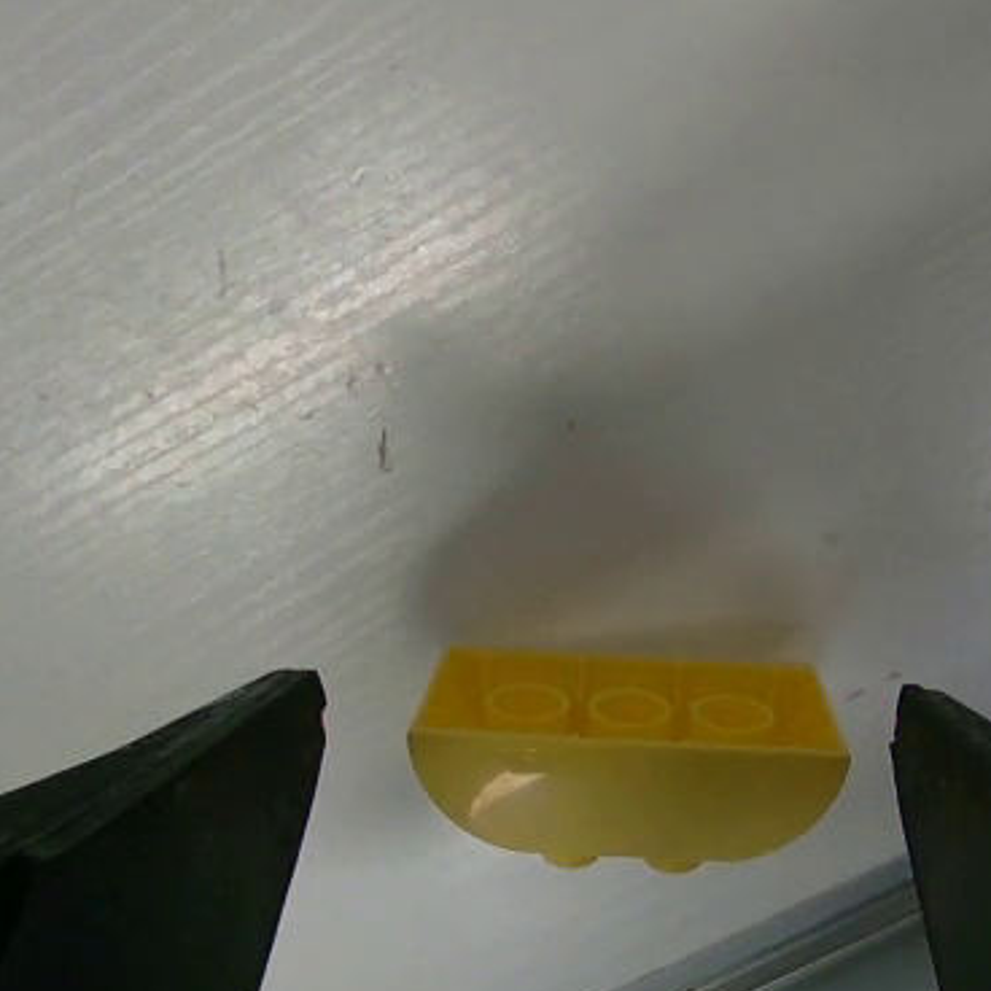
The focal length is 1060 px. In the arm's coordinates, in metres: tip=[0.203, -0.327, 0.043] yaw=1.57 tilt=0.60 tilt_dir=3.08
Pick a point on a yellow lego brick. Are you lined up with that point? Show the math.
Yellow lego brick: at (574, 763)
Where the gripper would land if it went straight down: (602, 629)
Gap right in the image ≈ -0.004 m
Gap up in the image ≈ -0.011 m
Image right, in the arm's axes = (cos(yaw), sin(yaw)) = (cos(1.57), sin(1.57)) = (0.001, 1.000)
Image up, in the arm's axes = (-sin(yaw), cos(yaw)) = (-1.000, 0.001)
Move = gap right × image right + gap up × image up = -0.004 × (0.001, 1.000) + (-0.011) × (-1.000, 0.001) = (0.011, -0.004) m
Target = tip + move = (0.203, -0.327) + (0.011, -0.004) = (0.214, -0.331) m
Distance to move = √(0.011² + (-0.004)²) = 0.012 m
Lined up (within 0.02 m)? 0.012 < 0.02, so yes
